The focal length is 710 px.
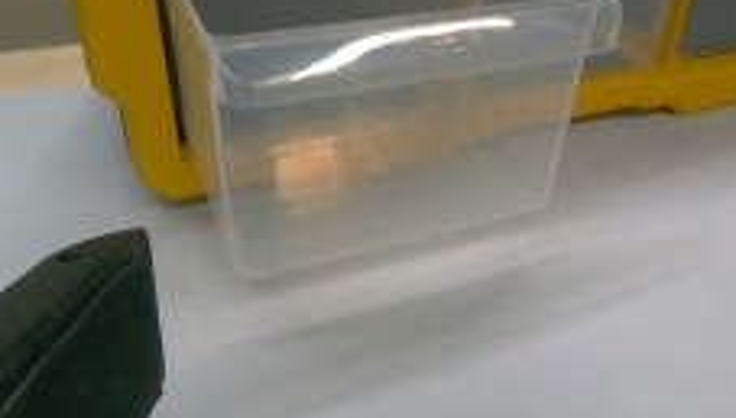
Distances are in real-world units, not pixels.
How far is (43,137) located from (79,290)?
0.269 meters

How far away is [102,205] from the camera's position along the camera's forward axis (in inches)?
11.10

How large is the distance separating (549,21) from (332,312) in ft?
0.385

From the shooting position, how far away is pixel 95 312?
0.260 feet

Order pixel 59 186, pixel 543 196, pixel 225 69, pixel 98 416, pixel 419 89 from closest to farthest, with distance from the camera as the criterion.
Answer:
pixel 98 416 < pixel 225 69 < pixel 419 89 < pixel 543 196 < pixel 59 186

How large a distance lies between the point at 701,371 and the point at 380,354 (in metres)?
0.106

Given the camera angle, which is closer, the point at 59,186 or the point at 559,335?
the point at 559,335

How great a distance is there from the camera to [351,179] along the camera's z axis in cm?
22.8

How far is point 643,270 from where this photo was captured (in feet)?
0.862

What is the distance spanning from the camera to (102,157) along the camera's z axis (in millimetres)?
309

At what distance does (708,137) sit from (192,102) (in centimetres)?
25.3

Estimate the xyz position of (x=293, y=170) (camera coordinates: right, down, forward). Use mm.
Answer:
(-22, -12, 217)

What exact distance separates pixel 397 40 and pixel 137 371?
0.122 metres

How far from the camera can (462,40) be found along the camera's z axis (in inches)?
7.50

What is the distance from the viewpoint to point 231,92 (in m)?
0.177

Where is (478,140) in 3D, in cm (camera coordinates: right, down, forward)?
(3.7, -2.3, 23.3)

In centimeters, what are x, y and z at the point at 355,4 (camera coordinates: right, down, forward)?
(-0.5, -7.7, 26.8)

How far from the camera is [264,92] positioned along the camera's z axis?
0.180 metres

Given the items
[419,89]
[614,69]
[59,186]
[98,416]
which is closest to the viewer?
[98,416]

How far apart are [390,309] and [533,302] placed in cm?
5.1

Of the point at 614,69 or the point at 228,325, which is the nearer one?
the point at 228,325

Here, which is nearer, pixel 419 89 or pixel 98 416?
pixel 98 416

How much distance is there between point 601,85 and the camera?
332 mm
